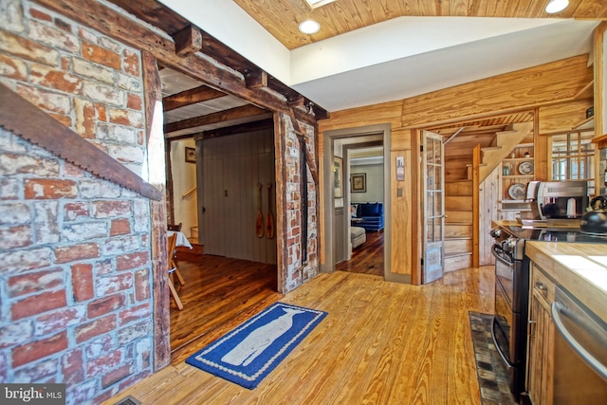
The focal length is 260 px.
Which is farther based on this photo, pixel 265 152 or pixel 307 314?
pixel 265 152

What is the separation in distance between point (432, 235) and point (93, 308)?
355 centimetres

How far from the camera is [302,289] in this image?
10.6 ft

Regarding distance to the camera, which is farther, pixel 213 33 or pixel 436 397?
pixel 213 33

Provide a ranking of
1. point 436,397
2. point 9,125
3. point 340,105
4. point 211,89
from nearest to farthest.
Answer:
point 9,125
point 436,397
point 211,89
point 340,105

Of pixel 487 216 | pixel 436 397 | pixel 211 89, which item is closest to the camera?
pixel 436 397

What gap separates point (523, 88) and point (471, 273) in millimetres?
2516

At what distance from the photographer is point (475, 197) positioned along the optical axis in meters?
4.05

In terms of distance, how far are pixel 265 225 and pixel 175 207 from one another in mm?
2533

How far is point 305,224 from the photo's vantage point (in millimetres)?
3510

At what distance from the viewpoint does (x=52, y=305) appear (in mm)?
1300

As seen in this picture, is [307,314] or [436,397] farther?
[307,314]

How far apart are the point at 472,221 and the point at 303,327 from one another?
330 cm

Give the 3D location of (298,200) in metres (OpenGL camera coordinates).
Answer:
(-0.07, 0.02, -3.38)

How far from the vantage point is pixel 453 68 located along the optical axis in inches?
96.0

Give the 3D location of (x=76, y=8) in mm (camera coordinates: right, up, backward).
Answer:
(-1208, 1034, -1380)

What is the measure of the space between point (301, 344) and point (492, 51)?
9.38 feet

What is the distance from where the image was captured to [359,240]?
5.59 m

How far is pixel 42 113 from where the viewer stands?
1.26 metres

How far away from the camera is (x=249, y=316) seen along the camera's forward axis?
255 cm

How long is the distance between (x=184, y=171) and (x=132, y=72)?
183 inches

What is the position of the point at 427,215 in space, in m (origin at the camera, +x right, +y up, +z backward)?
(1.61, -0.17, -3.37)

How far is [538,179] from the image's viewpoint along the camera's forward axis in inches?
92.2
